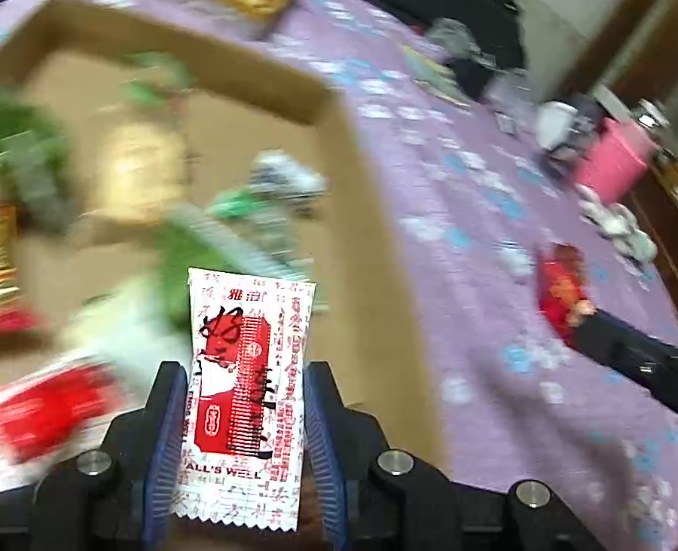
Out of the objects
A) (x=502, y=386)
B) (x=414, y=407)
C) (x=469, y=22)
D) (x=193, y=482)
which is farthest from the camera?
(x=469, y=22)

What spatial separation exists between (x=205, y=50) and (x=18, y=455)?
258mm

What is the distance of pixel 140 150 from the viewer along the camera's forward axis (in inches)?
7.89

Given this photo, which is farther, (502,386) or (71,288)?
(502,386)

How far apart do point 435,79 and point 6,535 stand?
0.626 metres

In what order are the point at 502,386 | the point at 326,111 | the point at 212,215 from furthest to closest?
the point at 326,111 > the point at 502,386 > the point at 212,215

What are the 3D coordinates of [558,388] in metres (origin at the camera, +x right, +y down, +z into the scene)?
(0.162, 0.081, 0.304)

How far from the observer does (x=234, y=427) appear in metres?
0.113

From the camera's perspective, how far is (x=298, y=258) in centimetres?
23.2

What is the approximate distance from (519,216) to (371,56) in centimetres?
24.7

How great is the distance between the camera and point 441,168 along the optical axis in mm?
394

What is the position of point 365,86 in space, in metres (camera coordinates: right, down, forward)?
(0.031, -0.181, 0.425)

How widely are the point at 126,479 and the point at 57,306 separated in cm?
10.3

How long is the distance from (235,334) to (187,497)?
0.046m

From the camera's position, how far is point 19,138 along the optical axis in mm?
139

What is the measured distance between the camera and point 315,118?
0.317m

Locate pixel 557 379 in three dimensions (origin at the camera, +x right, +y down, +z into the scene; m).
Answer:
(0.163, 0.076, 0.309)

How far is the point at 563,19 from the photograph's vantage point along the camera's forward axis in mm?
1648

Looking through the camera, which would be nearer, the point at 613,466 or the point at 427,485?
the point at 427,485

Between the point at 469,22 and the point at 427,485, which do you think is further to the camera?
the point at 469,22

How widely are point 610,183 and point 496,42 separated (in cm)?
114.3

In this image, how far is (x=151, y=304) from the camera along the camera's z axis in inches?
5.62

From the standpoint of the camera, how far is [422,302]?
10.72 inches
